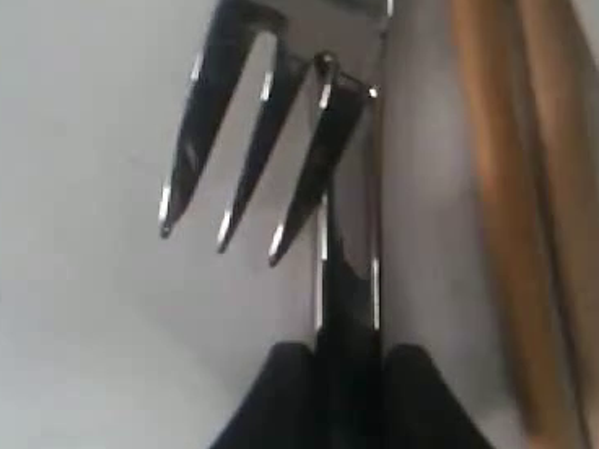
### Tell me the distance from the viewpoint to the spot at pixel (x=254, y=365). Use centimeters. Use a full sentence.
The range from the camera to the spot at pixel (x=254, y=365) is 12 cm.

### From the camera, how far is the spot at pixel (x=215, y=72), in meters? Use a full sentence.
The camera sees the spot at pixel (x=215, y=72) at a depth of 0.11 m.

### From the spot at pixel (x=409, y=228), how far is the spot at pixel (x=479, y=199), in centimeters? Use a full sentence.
The Euclidean distance from the spot at pixel (x=409, y=228) to the spot at pixel (x=479, y=199) measures 1 cm.

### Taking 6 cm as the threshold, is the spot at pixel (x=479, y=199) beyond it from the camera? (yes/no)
Yes.

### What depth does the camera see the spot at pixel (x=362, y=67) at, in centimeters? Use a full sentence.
Looking through the camera, the spot at pixel (x=362, y=67) is about 11 cm away.

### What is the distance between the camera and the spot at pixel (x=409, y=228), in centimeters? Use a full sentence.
In camera coordinates, the spot at pixel (x=409, y=228) has a depth of 12 cm.

